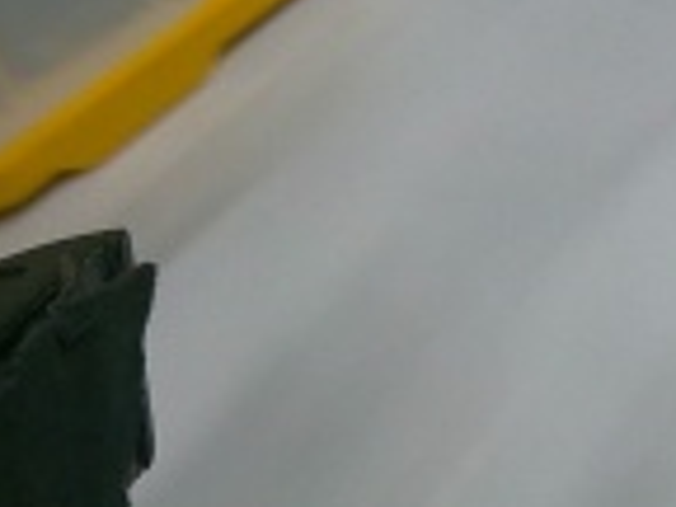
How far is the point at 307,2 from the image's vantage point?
351 mm

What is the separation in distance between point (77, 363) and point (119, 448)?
1.0 cm

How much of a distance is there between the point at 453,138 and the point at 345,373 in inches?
3.44

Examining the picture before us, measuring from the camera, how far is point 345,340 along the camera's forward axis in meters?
0.270

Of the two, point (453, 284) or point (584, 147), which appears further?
point (584, 147)

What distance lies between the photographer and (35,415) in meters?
0.079

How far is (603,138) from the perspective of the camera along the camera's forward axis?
308 mm

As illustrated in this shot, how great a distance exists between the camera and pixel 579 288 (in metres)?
0.275

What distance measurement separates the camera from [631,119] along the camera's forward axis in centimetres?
31.2

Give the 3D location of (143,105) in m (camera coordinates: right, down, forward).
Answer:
(-0.055, -0.043, 0.312)

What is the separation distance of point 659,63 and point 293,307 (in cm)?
15.0

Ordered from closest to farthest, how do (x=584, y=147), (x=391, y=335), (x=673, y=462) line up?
(x=673, y=462) → (x=391, y=335) → (x=584, y=147)

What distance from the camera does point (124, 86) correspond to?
30.2 centimetres

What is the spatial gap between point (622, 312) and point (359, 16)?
5.57 inches

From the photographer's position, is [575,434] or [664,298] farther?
[664,298]

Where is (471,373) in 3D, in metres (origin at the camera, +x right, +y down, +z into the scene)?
(0.035, 0.031, 0.261)

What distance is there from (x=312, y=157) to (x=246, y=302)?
5.4 centimetres

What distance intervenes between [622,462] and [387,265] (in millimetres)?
84

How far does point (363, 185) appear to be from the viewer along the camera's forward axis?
301 millimetres

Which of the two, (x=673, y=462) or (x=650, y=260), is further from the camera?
(x=650, y=260)

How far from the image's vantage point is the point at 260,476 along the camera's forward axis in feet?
0.815

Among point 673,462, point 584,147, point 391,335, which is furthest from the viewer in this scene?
point 584,147

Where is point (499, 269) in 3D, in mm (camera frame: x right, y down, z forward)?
(46, 5, 281)
